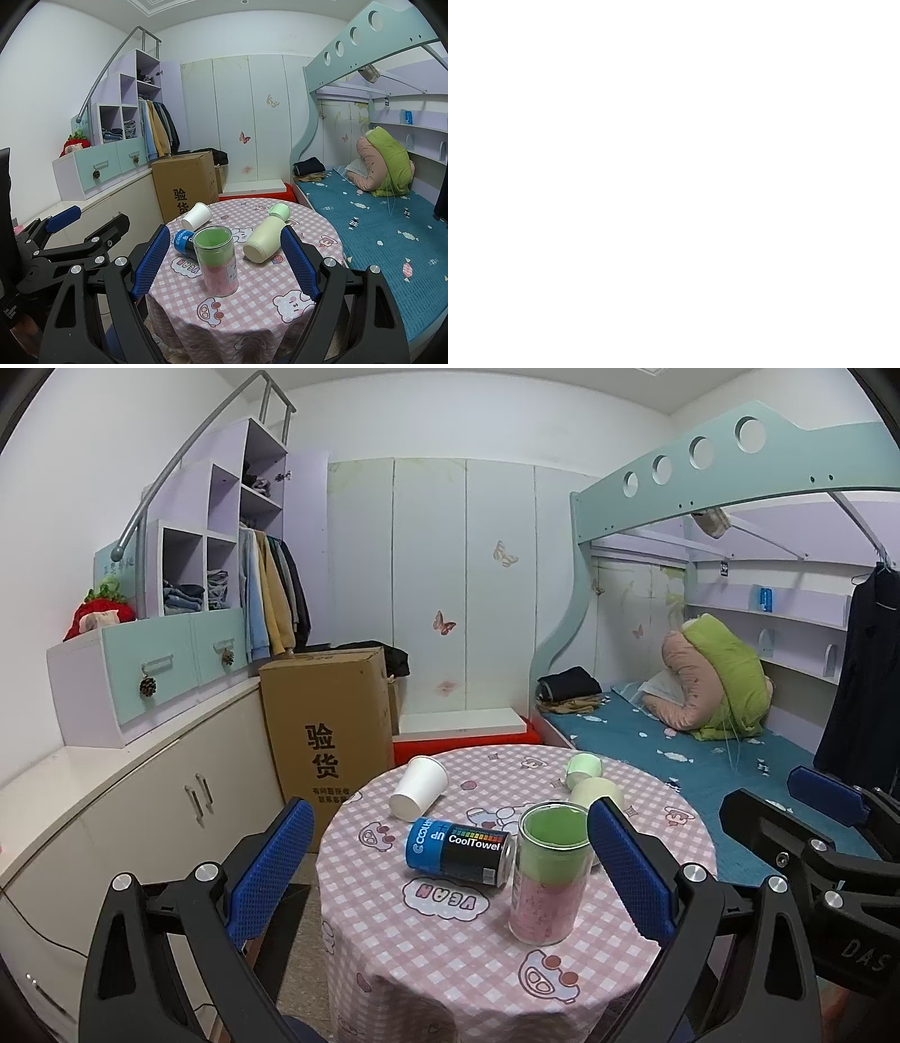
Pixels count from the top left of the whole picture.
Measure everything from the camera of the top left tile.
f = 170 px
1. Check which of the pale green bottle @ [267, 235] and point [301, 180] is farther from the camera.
Point [301, 180]
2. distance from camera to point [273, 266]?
Approximately 34.8 cm
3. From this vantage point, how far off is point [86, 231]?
Approximately 64.6 cm
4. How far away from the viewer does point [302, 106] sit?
Approximately 161.3 cm
